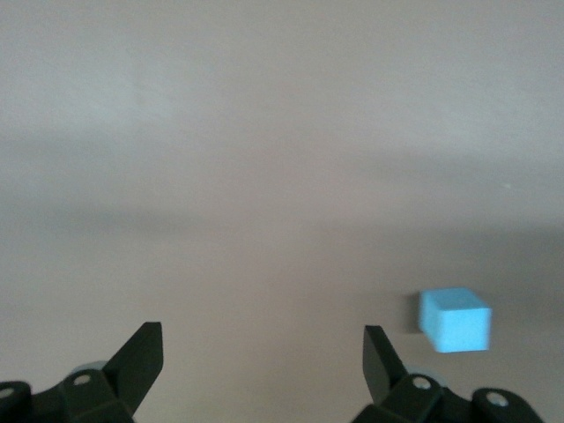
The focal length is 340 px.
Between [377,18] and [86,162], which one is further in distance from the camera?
[86,162]

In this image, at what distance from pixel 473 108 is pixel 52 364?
679 mm

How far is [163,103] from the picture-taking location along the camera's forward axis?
420 mm

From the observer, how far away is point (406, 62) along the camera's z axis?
1.327ft

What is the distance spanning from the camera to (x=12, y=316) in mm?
485

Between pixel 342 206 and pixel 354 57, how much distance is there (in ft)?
0.59

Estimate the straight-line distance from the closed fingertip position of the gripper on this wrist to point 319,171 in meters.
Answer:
0.30

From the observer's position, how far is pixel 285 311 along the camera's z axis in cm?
47.7

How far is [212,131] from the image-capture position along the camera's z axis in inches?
16.79

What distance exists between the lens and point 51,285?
1.556 ft

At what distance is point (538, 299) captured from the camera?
46.1 cm

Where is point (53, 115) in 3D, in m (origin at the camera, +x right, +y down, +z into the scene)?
(-0.290, -0.126, 0.425)

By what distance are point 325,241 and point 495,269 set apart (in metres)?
0.23

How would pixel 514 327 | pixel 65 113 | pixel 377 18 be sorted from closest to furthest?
pixel 377 18
pixel 65 113
pixel 514 327

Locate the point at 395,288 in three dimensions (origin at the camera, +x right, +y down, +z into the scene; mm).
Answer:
(151, 100, 466)

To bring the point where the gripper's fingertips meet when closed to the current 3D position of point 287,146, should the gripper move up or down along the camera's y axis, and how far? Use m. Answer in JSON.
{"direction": "up", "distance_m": 0.148}

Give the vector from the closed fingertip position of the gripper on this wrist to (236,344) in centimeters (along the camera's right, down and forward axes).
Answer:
(-5.9, 12.3, 32.5)

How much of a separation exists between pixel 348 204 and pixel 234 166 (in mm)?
154

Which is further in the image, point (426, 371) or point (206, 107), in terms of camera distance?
point (426, 371)

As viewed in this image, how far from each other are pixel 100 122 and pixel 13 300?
0.944ft

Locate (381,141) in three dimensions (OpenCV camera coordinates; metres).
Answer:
(0.120, -0.092, 0.425)

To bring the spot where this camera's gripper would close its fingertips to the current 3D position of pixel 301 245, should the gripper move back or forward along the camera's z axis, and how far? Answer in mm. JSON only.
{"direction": "forward", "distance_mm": 292}

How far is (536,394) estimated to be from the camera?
490mm

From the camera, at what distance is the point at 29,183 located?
0.44 m

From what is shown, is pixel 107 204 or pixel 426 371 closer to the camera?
pixel 107 204

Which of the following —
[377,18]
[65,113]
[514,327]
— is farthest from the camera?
[514,327]

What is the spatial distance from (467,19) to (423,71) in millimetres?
72
